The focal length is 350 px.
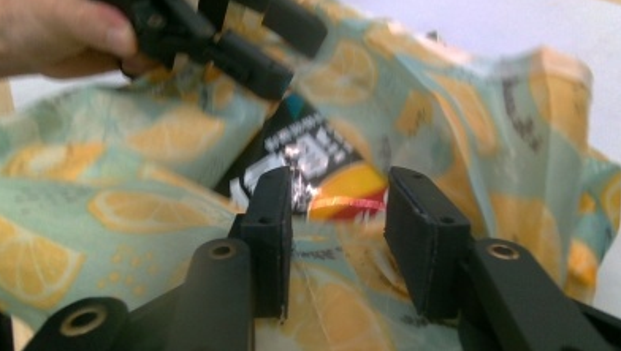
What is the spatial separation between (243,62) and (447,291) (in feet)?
0.452

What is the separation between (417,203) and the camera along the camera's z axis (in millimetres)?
80

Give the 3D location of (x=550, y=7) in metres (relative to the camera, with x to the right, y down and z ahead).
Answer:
(0.226, -0.159, 0.321)

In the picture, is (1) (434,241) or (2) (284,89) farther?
(2) (284,89)

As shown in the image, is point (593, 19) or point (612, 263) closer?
point (612, 263)

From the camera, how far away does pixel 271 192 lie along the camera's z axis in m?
0.087

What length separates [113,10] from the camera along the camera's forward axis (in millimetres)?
161

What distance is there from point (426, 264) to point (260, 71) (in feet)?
0.413

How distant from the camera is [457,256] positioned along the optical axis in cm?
7.2

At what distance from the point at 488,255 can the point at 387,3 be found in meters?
0.361

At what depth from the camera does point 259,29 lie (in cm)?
22.2

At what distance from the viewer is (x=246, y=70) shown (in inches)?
6.66

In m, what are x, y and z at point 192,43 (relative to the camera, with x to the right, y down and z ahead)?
(-0.056, -0.063, 0.162)

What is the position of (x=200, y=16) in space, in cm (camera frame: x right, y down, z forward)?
(-5.3, -7.6, 16.3)

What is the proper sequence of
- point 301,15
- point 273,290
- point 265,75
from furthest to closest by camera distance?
point 301,15, point 265,75, point 273,290

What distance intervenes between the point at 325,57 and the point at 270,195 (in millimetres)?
137

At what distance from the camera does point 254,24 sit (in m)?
0.222

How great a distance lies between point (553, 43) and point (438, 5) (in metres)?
0.115

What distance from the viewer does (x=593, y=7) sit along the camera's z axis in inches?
12.27

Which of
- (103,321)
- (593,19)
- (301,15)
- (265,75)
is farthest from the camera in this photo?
(593,19)

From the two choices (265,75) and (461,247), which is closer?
(461,247)

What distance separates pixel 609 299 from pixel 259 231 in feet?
0.621

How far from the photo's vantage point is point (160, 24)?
15.6cm
